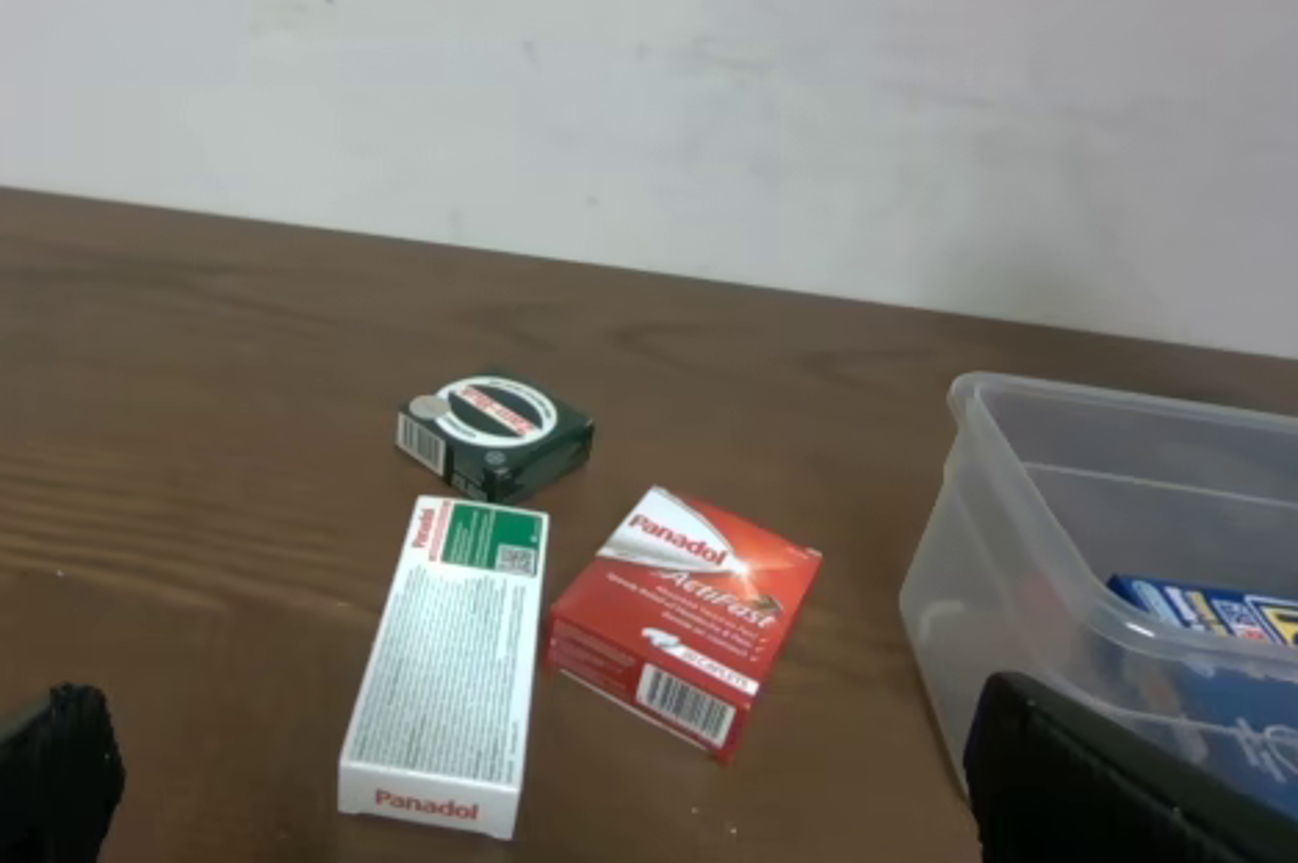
Hey, how wide's the red Panadol box at [676, 609] in inches? Tell me briefly. Answer: Looks like 2.7 in.
What's the distance to the red Panadol box at [676, 609] from the camera position in inches? Tell me briefly. Answer: Around 11.8 in.
